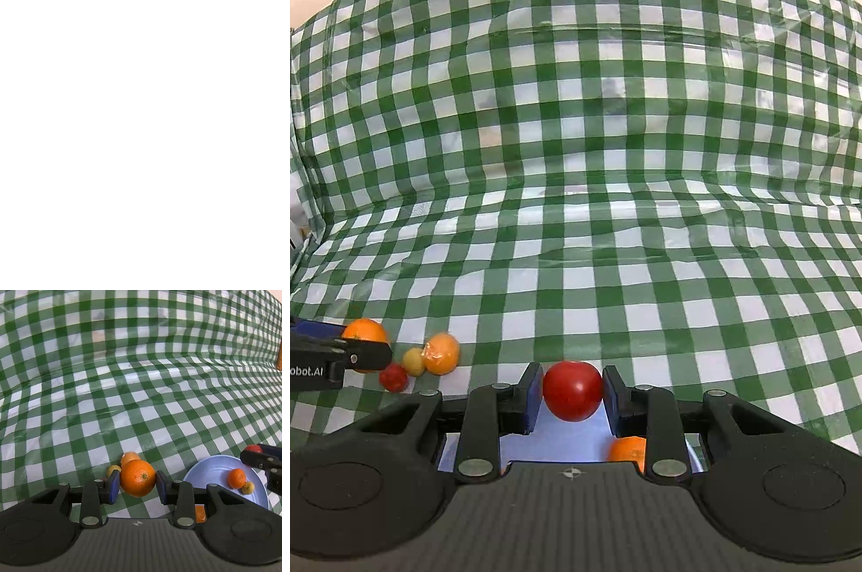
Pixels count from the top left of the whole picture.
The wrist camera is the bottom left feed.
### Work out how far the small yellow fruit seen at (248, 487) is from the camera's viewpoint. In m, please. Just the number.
0.237

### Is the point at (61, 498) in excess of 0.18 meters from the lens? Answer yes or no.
no

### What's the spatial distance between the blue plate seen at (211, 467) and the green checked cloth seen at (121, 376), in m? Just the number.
0.292

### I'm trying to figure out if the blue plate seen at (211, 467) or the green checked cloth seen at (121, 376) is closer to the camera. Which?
blue plate

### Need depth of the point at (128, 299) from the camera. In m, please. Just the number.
0.306

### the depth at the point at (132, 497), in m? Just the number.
0.241

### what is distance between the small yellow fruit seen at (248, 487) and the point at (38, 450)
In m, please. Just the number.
0.397

